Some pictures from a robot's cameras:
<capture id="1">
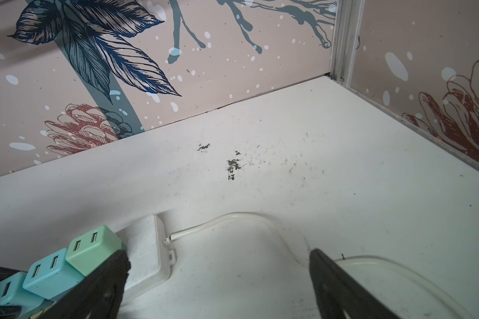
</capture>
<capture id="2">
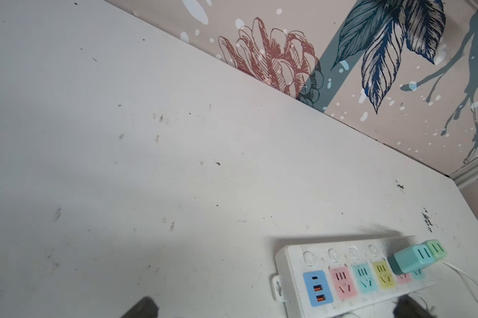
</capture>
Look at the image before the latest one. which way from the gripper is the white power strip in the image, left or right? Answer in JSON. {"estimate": "left"}
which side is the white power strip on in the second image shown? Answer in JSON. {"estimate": "right"}
